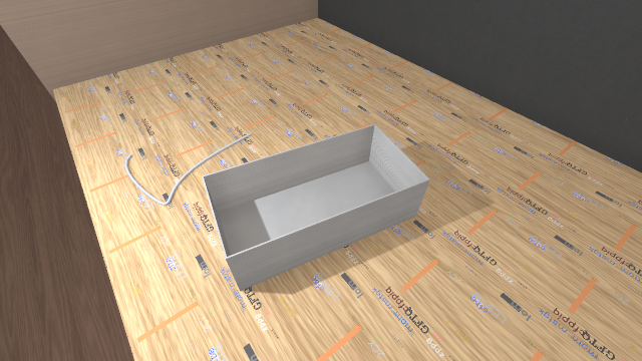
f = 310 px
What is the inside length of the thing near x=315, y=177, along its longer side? about 0.304 metres
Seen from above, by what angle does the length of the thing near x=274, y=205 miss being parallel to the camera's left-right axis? about 25 deg
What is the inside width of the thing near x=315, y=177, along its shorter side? about 0.149 metres
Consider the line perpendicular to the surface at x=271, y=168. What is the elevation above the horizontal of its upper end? about 0 deg
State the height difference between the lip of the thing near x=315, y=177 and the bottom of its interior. about 0.089 metres
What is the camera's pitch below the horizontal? about 47 deg
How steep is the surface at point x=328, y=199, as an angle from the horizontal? about 0 deg
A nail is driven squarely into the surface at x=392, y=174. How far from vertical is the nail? about 90 deg
